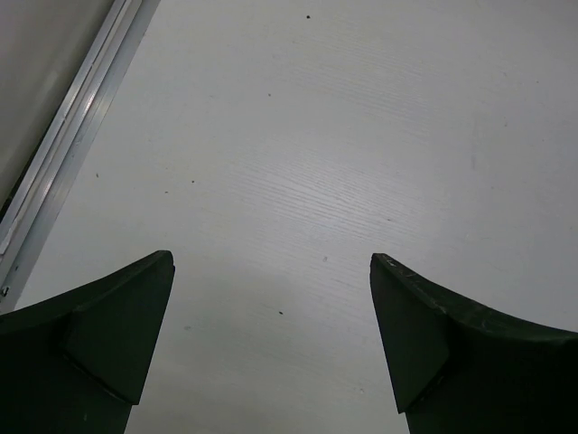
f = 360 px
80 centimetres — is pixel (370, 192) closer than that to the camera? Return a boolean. true
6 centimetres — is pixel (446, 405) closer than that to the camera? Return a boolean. false
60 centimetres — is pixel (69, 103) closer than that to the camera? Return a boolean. true
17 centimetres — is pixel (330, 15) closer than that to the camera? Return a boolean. false
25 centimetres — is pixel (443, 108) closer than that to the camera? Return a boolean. false
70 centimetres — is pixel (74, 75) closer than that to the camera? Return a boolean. true
